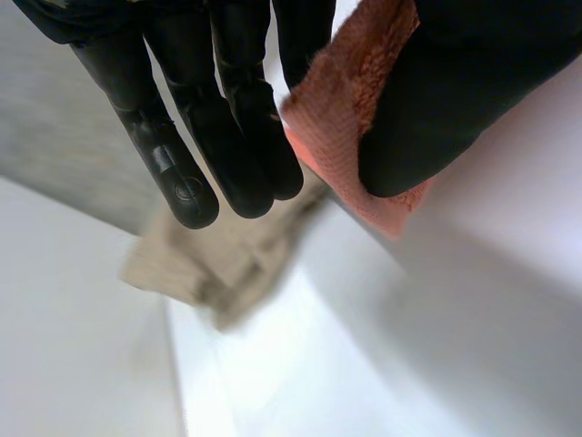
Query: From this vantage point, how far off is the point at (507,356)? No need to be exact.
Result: approximately 19 cm
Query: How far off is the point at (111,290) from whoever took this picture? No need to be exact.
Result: approximately 56 cm
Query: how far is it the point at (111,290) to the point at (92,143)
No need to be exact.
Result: approximately 28 cm
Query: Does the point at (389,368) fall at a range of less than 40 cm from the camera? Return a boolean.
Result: true
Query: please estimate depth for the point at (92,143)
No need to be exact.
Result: approximately 65 cm
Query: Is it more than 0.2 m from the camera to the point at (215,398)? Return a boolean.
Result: true
